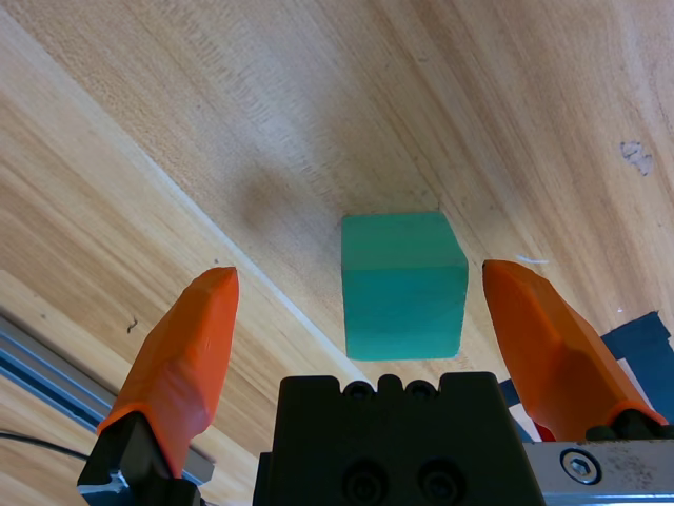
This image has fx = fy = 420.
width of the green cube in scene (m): 0.039
